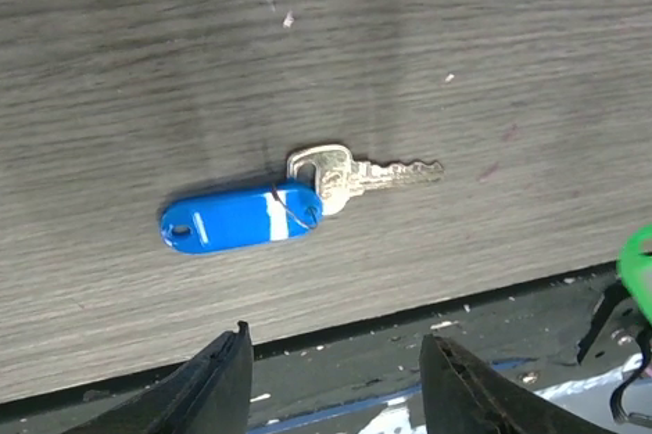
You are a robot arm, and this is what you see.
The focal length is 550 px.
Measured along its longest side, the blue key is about 4.8 cm.
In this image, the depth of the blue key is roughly 16.2 cm.
